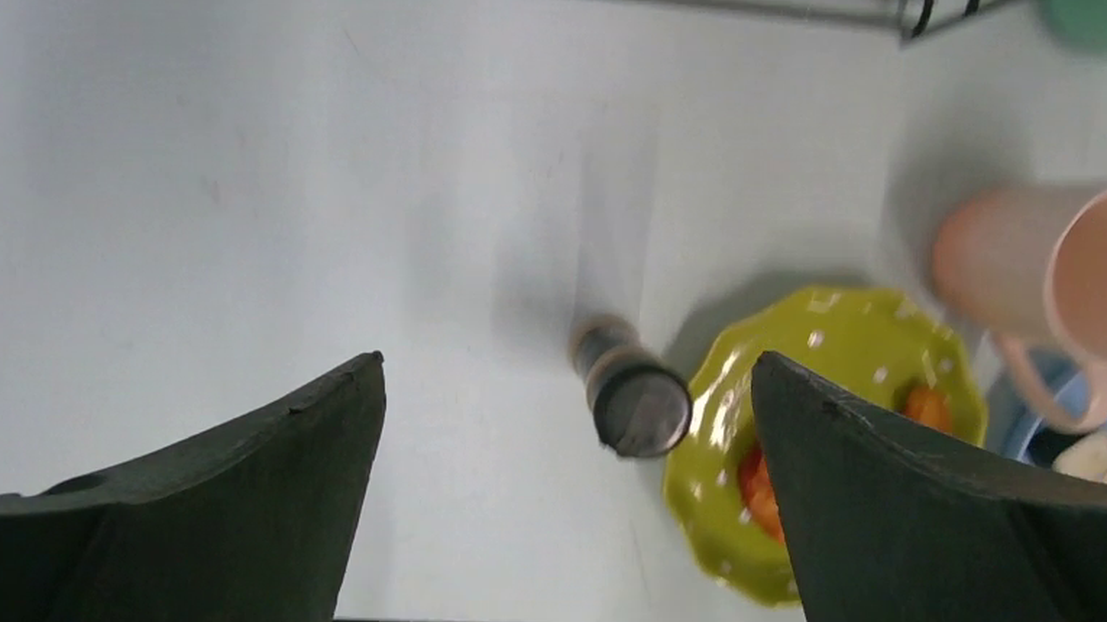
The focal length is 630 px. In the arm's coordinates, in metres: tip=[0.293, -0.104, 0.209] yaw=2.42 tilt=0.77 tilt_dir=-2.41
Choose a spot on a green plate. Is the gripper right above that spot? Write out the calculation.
Green plate: at (857, 334)
Spot straight below the gripper: (530, 284)
Gap right in the image: about 0.187 m
Gap up in the image: about -0.031 m
Image right, in the arm's axes = (cos(yaw), sin(yaw)) = (cos(2.42), sin(2.42)) = (-0.751, 0.661)
Image up, in the arm's axes = (-sin(yaw), cos(yaw)) = (-0.661, -0.751)
Move = gap right * image right + gap up * image up = 0.187 * (-0.751, 0.661) + (-0.031) * (-0.661, -0.751) = (-0.120, 0.147) m
Goal = tip + move = (0.293, -0.104) + (-0.120, 0.147) = (0.173, 0.043) m
Length of the move = sqrt((-0.120)^2 + 0.147^2) = 0.190 m
Lined up (within 0.02 m)? 0.190 >= 0.02, so no
